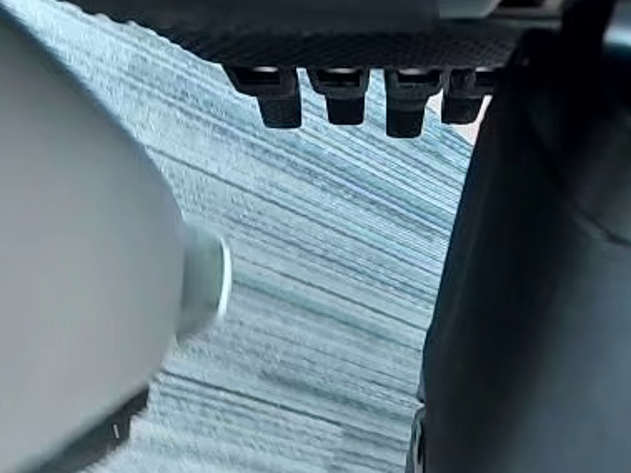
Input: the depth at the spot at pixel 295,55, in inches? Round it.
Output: About 3 in from the camera.
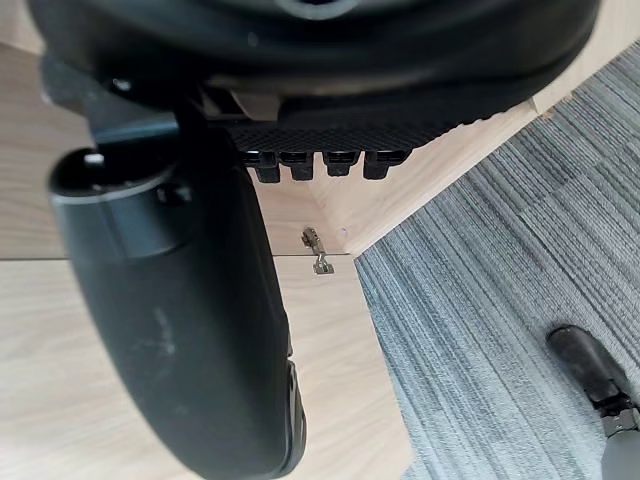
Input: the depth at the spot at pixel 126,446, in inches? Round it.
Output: About 11 in from the camera.
